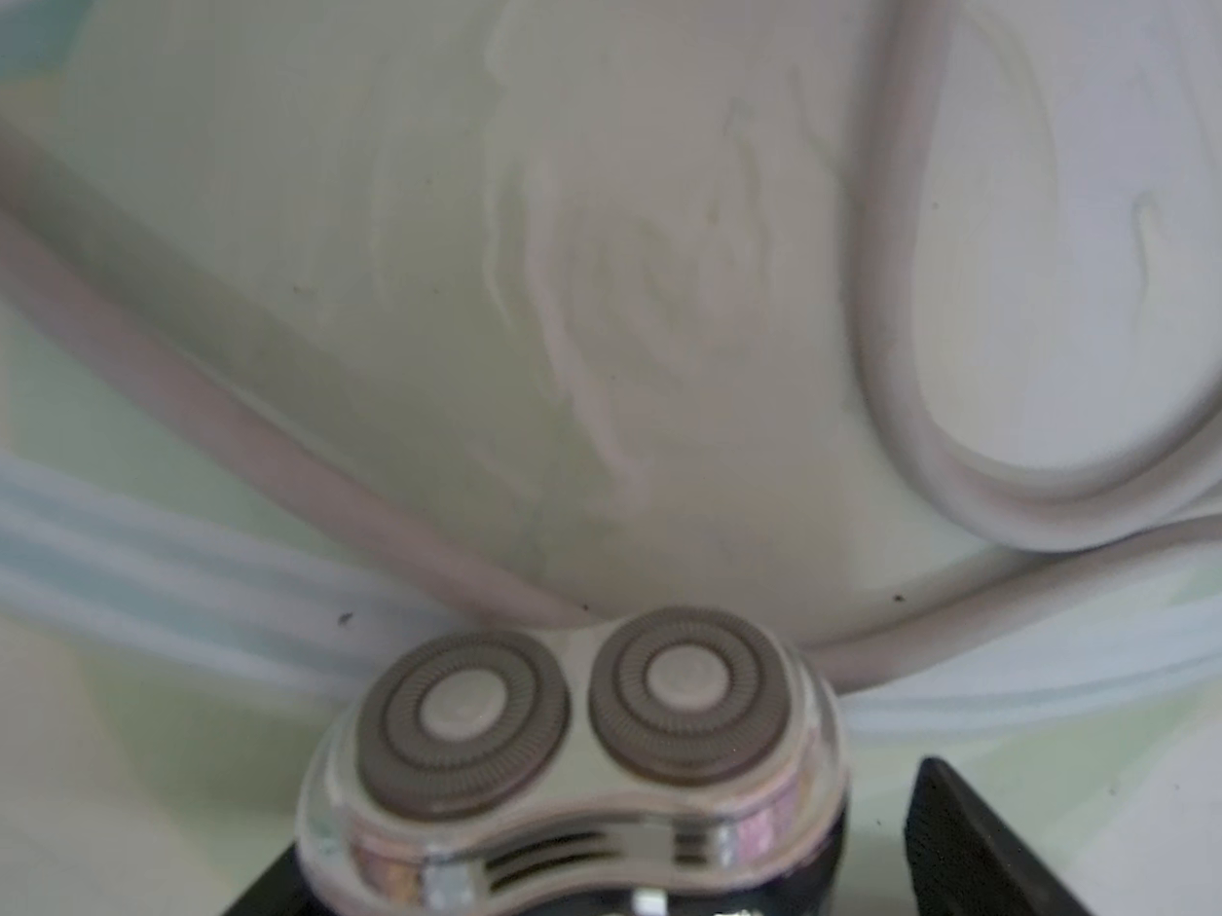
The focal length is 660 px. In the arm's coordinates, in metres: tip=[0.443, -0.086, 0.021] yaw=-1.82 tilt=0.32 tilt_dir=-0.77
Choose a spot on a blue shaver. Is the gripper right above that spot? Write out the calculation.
Blue shaver: at (576, 738)
Spot straight below the gripper: (663, 803)
Offset right in the image ≈ -0.013 m
Offset up in the image ≈ 0.027 m
Image right, in the arm's axes = (cos(yaw), sin(yaw)) = (cos(-1.82), sin(-1.82)) = (-0.247, -0.969)
Image up, in the arm's axes = (-sin(yaw), cos(yaw)) = (0.969, -0.247)
Move = offset right × image right + offset up × image up = -0.013 × (-0.247, -0.969) + 0.027 × (0.969, -0.247) = (0.029, 0.006) m
New position = tip + move = (0.443, -0.086) + (0.029, 0.006) = (0.472, -0.080) m
Length of the move = √(0.029² + 0.006²) = 0.030 m
Lined up (within 0.02 m)? 0.030 ≥ 0.02, so no
